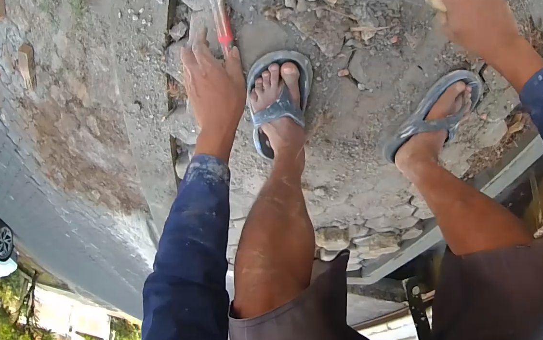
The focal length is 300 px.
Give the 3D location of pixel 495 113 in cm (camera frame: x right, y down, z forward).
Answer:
(49.6, -11.3, 51.4)

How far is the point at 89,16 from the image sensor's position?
75.0cm

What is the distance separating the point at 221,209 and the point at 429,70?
1.410 feet

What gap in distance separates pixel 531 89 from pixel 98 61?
3.860ft

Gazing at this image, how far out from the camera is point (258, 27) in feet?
1.518

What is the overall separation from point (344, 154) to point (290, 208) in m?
0.311

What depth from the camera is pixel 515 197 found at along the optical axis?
1287mm

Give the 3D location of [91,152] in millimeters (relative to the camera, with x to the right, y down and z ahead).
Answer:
(-966, -49, 1366)

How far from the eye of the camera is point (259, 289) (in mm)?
285

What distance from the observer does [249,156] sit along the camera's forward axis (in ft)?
2.376

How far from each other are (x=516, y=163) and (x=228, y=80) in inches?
33.82

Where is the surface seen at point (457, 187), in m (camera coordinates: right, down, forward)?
(0.291, 0.036, 0.406)

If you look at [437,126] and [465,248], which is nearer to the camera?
[465,248]

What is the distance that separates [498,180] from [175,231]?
0.923 meters

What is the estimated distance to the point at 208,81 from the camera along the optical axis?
36.7 cm

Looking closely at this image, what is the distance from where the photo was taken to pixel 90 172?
4.994 feet

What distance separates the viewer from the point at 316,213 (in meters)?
0.943

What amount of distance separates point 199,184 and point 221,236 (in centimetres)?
6.6

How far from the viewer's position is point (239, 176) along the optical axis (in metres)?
0.816
